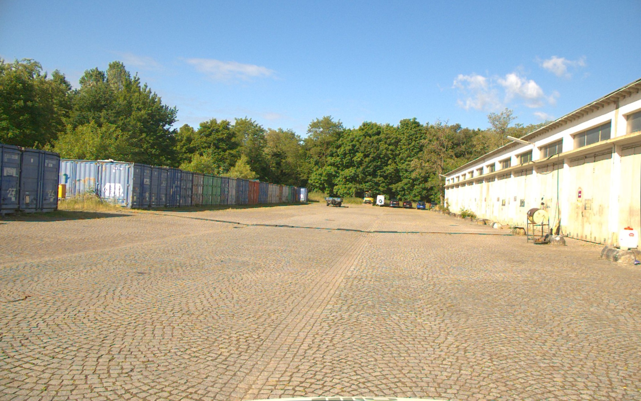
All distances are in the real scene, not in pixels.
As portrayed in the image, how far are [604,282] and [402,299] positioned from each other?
5039 millimetres

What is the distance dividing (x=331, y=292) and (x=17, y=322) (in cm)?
462

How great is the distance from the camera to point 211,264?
35.6 ft

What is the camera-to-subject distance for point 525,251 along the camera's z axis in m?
17.5

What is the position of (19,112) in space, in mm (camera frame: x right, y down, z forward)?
(-30223, -7973, 53147)

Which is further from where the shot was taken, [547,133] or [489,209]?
[489,209]

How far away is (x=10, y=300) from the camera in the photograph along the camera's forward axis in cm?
657

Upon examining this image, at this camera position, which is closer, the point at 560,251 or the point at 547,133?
the point at 560,251

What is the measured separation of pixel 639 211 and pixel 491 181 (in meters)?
29.1

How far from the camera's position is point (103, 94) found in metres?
64.6

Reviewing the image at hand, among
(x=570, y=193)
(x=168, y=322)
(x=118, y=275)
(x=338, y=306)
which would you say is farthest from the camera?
(x=570, y=193)

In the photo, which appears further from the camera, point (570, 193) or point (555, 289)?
point (570, 193)

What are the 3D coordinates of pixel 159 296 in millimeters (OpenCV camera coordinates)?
(-2264, 1288, 7329)

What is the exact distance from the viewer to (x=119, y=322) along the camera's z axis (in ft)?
19.2

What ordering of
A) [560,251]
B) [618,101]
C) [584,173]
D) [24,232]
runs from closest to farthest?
[24,232] → [560,251] → [618,101] → [584,173]

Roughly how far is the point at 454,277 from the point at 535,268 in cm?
298

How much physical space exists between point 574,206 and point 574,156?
2.24m

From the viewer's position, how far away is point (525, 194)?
35343 millimetres

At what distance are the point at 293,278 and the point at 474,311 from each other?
140 inches

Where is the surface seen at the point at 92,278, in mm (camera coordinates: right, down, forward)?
(-3645, 1210, 8419)

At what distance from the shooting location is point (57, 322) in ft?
18.5

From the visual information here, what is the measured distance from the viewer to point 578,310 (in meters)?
7.77

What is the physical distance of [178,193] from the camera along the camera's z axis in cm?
3789
